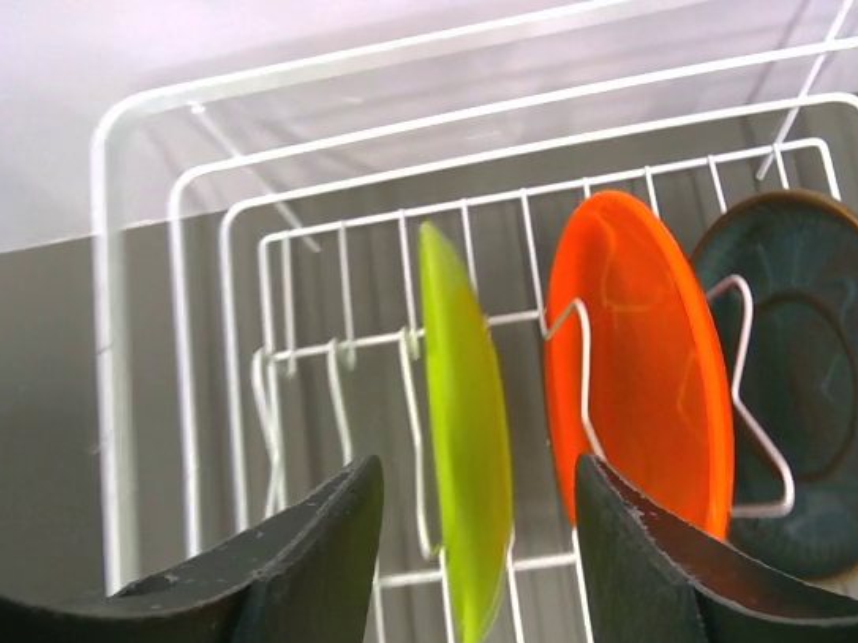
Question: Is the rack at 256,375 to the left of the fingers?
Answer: yes

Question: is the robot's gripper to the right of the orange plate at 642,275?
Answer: no

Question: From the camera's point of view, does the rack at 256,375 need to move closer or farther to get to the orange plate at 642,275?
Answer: closer

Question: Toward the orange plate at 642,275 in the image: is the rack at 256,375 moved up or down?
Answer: up

